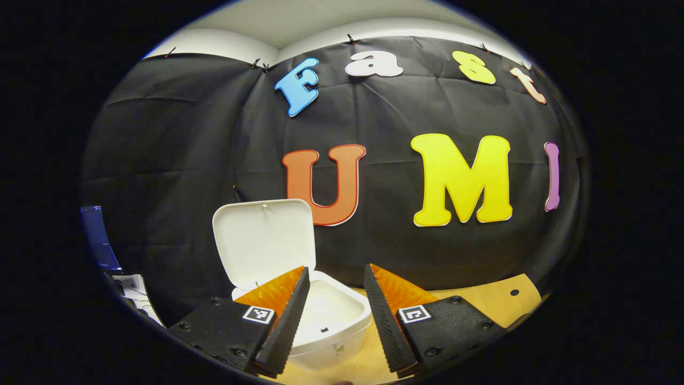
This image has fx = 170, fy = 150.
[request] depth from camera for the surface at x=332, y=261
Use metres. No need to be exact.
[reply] Approx. 0.56 metres
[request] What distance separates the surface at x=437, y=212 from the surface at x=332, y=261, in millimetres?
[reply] Approx. 388 millimetres
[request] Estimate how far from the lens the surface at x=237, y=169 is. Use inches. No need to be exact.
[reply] Approx. 26 inches
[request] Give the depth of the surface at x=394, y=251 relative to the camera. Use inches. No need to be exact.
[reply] Approx. 19 inches
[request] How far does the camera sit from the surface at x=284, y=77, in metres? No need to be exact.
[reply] Approx. 0.63 metres
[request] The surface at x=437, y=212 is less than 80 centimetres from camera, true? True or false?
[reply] True
